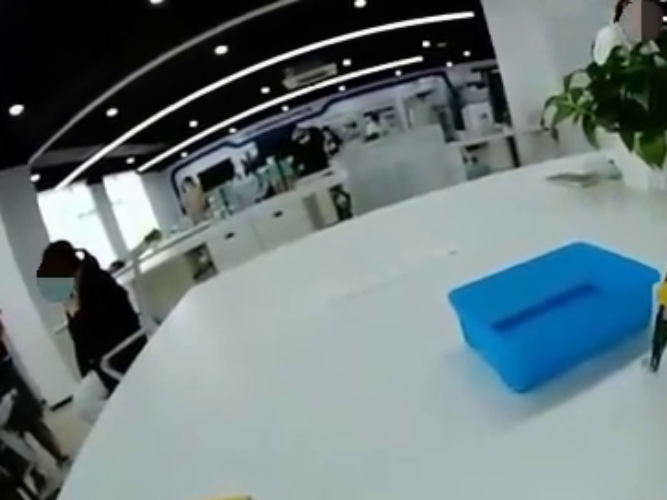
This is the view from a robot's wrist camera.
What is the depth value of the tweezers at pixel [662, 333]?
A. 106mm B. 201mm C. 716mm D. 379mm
B. 201mm

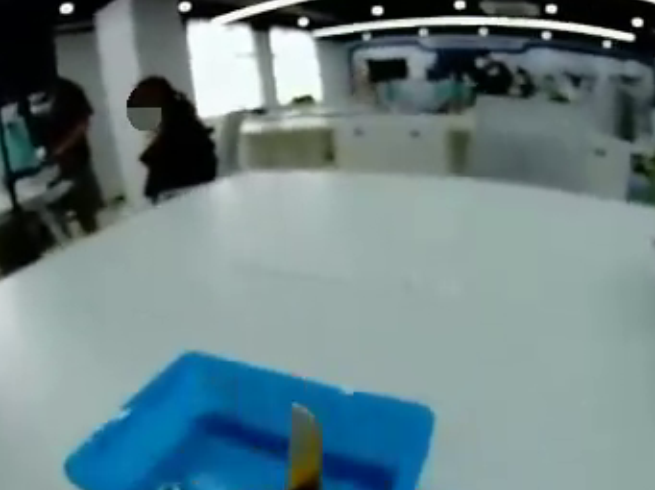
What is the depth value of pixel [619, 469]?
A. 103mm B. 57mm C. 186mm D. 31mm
C. 186mm

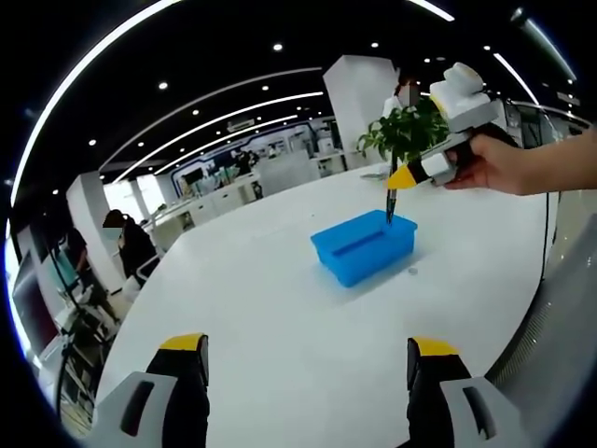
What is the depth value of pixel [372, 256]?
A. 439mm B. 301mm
B. 301mm

